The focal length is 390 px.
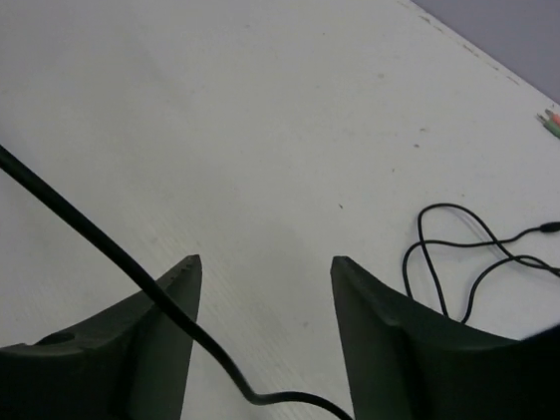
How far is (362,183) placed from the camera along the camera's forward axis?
388 mm

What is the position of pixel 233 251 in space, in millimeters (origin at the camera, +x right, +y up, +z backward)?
(-40, -36, -334)

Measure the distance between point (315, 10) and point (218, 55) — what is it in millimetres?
165

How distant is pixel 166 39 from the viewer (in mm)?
462

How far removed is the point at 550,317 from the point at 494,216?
10.0 centimetres

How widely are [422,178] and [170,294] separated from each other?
0.347 meters

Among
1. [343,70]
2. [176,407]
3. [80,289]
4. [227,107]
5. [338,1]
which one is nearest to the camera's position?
[176,407]

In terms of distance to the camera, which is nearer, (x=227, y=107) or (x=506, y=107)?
(x=227, y=107)

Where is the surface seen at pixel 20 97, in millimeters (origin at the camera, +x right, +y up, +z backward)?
(-268, 116, -391)

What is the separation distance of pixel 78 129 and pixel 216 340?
249 mm

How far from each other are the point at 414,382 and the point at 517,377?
26 millimetres

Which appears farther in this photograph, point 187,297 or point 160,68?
point 160,68

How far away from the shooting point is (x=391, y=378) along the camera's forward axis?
0.270ft

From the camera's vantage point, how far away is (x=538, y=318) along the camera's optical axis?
1.106 feet

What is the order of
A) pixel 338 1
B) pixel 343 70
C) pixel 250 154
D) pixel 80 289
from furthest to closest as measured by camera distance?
1. pixel 338 1
2. pixel 343 70
3. pixel 250 154
4. pixel 80 289

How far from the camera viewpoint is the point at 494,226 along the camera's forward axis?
380 mm

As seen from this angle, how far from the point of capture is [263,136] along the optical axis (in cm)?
40.3

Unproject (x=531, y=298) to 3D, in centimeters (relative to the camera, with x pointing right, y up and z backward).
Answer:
(22.0, -7.8, -34.6)

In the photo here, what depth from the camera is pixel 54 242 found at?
0.318m

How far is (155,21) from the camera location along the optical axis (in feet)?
1.563

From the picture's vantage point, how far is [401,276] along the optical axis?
1.122ft

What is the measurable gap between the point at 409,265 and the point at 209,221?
0.590 ft

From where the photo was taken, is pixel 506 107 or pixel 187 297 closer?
pixel 187 297
